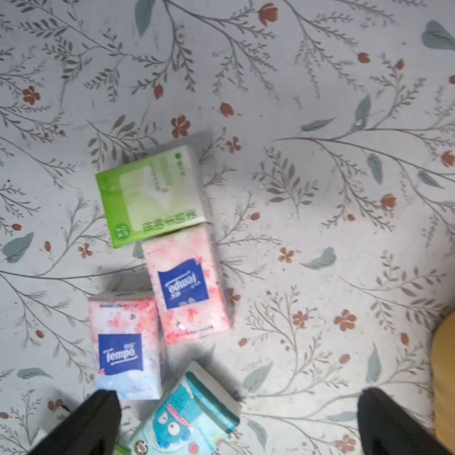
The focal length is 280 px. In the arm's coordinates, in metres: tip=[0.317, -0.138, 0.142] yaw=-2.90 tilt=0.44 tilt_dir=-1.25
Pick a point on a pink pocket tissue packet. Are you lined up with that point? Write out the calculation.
Pink pocket tissue packet: at (181, 257)
Where the gripper would land: (240, 307)
Error right in the picture ~ -0.042 m
Error up in the picture ~ 0.040 m
Picture right, in the arm's axes = (cos(yaw), sin(yaw)) = (cos(-2.90), sin(-2.90)) = (-0.971, -0.239)
Picture up, in the arm's axes = (-sin(yaw), cos(yaw)) = (0.239, -0.971)
Move = error right * picture right + error up * picture up = -0.042 * (-0.971, -0.239) + 0.040 * (0.239, -0.971) = (0.050, -0.029) m
Target = tip + move = (0.317, -0.138) + (0.050, -0.029) = (0.367, -0.167) m
Length of the move = sqrt(0.050**2 + (-0.029)**2) = 0.058 m
Lined up (within 0.02 m)? 0.058 >= 0.02, so no
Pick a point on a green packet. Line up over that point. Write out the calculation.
Green packet: at (150, 190)
Where the gripper would land: (240, 307)
Error right in the picture ~ -0.063 m
Error up in the picture ~ 0.086 m
Picture right, in the arm's axes = (cos(yaw), sin(yaw)) = (cos(-2.90), sin(-2.90)) = (-0.971, -0.239)
Picture up, in the arm's axes = (-sin(yaw), cos(yaw)) = (0.239, -0.971)
Move = error right * picture right + error up * picture up = -0.063 * (-0.971, -0.239) + 0.086 * (0.239, -0.971) = (0.082, -0.068) m
Target = tip + move = (0.317, -0.138) + (0.082, -0.068) = (0.399, -0.206) m
Length of the move = sqrt(0.082**2 + (-0.068)**2) = 0.107 m
Lined up already (within 0.02 m)? 0.107 >= 0.02, so no
